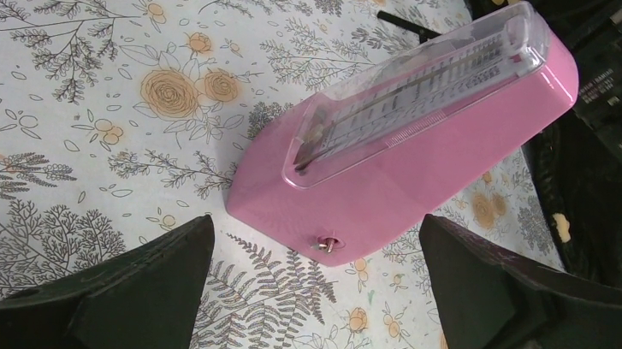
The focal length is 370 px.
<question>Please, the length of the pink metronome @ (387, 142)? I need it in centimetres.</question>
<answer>20.1cm</answer>
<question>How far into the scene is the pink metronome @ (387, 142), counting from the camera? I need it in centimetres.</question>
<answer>17.8cm</answer>
